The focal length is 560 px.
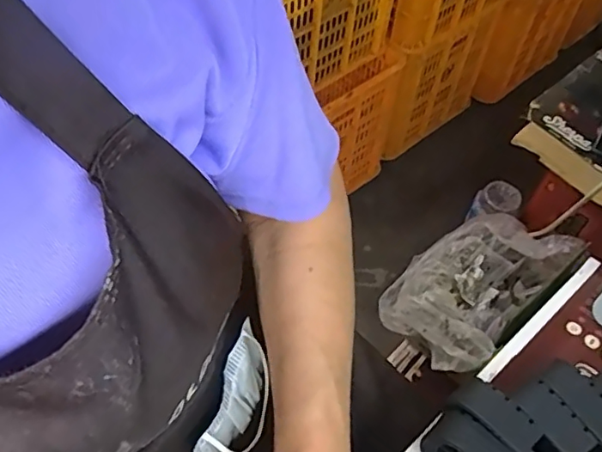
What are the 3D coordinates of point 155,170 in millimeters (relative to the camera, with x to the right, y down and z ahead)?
(-53, -20, 207)

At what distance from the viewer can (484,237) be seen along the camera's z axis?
1214 mm

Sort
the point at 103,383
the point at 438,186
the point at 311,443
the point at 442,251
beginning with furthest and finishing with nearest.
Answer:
the point at 438,186 > the point at 442,251 > the point at 311,443 > the point at 103,383

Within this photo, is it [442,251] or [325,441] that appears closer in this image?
[325,441]

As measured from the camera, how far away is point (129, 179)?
0.200 metres

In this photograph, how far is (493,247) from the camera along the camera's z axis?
1.198m

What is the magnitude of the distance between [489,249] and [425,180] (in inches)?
31.36

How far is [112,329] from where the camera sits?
177 millimetres

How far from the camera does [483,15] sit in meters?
1.480

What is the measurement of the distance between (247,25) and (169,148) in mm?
58

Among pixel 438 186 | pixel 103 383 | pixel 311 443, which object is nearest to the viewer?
pixel 103 383

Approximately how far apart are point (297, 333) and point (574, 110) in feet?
3.589

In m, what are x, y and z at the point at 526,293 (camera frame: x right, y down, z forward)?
(0.505, 0.151, 1.257)

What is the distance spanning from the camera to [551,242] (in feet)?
3.854

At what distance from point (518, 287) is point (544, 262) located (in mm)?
92

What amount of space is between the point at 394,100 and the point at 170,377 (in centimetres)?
130.2

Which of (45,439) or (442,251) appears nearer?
(45,439)

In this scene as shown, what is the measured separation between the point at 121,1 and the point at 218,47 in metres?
0.041

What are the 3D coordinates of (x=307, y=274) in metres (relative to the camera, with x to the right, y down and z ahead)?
(0.004, 0.029, 0.333)

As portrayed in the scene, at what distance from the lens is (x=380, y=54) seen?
137.6cm

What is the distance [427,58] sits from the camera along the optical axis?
1.433m

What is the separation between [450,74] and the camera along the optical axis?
1598 mm

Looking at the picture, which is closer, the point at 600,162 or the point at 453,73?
the point at 600,162
